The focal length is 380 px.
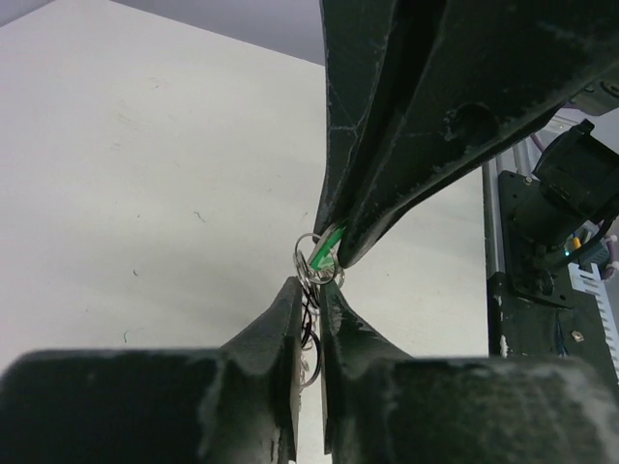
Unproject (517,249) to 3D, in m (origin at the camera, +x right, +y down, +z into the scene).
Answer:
(0.227, 0.021, 0.421)

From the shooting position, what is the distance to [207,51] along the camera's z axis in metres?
0.573

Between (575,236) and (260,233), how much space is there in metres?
0.368

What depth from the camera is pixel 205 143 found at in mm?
450

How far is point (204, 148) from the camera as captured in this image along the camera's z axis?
1.457 feet

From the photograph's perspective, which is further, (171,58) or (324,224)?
(171,58)

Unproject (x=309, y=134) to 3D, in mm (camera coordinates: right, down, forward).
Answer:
(-7, -126, 494)

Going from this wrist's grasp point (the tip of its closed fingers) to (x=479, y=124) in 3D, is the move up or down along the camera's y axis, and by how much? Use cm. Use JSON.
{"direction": "up", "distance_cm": 3.6}

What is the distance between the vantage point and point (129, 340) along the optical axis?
298 mm

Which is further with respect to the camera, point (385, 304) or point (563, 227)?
point (563, 227)

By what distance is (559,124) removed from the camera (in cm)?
61.1

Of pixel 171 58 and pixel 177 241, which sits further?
pixel 171 58

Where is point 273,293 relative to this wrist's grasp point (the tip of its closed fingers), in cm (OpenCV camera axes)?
(-3.6, 3.8, 19.6)

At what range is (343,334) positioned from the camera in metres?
0.086

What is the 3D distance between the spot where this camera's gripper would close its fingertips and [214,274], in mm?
218

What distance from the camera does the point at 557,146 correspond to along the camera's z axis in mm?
351

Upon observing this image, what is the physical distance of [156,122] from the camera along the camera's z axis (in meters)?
0.458

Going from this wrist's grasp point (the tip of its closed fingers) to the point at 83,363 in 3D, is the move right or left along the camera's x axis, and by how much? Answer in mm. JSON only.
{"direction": "left", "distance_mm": 18}

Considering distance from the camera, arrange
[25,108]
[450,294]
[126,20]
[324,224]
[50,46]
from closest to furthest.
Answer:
[324,224] < [450,294] < [25,108] < [50,46] < [126,20]

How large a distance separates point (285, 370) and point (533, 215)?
0.418 meters

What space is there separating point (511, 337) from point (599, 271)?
6.84 inches

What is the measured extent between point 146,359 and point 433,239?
0.416m

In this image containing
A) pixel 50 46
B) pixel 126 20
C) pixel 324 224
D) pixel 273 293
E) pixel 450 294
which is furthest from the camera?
pixel 126 20

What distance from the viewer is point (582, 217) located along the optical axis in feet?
1.257

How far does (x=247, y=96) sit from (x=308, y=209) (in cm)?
21.4

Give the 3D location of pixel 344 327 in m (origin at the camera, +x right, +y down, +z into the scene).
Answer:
(0.007, 0.023, 0.091)

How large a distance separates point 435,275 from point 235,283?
20.4 centimetres
